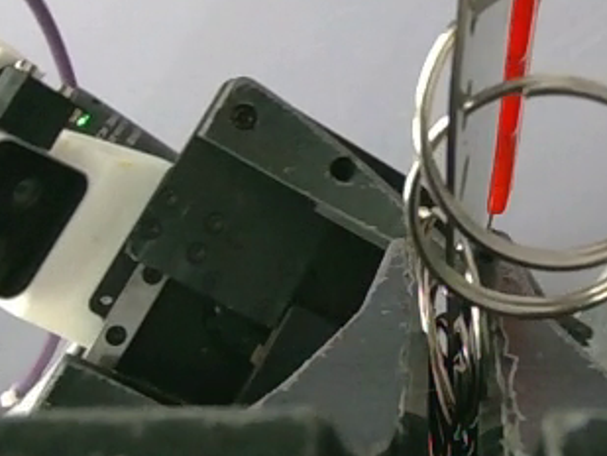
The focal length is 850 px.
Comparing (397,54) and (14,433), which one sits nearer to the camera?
(14,433)

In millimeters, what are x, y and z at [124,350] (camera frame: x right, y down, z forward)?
(-47, 33, 251)

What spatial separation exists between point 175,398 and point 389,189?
0.083 meters

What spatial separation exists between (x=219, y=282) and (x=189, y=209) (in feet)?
0.072

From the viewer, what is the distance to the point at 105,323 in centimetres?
25.2

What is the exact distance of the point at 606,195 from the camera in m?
0.771

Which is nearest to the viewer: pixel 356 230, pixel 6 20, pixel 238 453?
pixel 238 453

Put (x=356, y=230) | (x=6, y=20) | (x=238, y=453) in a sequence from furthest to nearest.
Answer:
(x=6, y=20) > (x=356, y=230) > (x=238, y=453)

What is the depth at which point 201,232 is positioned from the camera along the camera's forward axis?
0.813ft

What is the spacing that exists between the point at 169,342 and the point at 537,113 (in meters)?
0.568

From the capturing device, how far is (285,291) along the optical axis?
248mm

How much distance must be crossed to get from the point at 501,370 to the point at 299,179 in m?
0.161

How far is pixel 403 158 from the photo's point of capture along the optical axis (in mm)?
752

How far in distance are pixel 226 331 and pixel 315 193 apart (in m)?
0.047

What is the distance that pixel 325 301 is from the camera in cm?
24.9

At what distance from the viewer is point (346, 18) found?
714 mm

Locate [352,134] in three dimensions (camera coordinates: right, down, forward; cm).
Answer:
(4.5, -8.2, 74.3)

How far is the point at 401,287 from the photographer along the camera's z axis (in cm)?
12.0

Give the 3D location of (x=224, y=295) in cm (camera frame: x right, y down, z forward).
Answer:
(-2.1, 1.9, 24.9)

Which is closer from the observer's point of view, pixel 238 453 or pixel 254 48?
pixel 238 453

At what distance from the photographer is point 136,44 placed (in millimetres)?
714

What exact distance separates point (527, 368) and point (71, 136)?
195 millimetres
